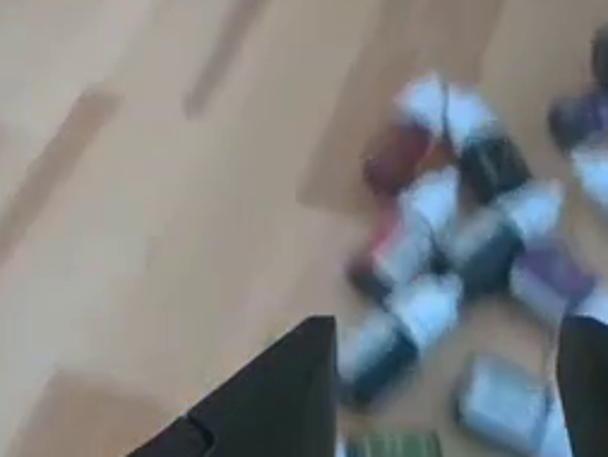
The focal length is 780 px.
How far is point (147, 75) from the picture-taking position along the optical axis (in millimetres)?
291

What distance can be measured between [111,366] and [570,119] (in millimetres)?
164

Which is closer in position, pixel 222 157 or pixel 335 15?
pixel 222 157

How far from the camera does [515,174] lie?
0.24 metres

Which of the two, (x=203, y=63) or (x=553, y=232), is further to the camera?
(x=203, y=63)

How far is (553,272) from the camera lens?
21.7 centimetres

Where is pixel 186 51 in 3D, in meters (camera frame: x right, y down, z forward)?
(-0.044, -0.067, 0.298)

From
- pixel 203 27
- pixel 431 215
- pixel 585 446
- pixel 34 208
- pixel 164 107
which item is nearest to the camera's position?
pixel 585 446

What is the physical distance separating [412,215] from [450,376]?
48 mm

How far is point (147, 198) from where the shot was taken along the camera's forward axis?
260mm

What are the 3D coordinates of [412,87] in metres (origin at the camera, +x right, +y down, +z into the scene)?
(0.040, -0.052, 0.283)

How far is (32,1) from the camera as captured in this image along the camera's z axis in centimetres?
31.7

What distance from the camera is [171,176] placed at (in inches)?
10.42

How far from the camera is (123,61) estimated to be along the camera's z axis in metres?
0.30

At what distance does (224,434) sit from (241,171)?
0.20 meters

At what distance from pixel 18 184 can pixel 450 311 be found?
0.485ft

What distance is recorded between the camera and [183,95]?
28.5cm

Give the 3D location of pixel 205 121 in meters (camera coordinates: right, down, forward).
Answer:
(-0.034, -0.038, 0.278)

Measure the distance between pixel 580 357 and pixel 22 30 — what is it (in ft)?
0.89

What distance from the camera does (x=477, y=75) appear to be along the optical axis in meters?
0.29

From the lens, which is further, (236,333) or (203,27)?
(203,27)

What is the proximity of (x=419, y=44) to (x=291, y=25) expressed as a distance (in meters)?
0.05

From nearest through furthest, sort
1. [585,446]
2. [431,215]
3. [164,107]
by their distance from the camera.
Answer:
[585,446] → [431,215] → [164,107]
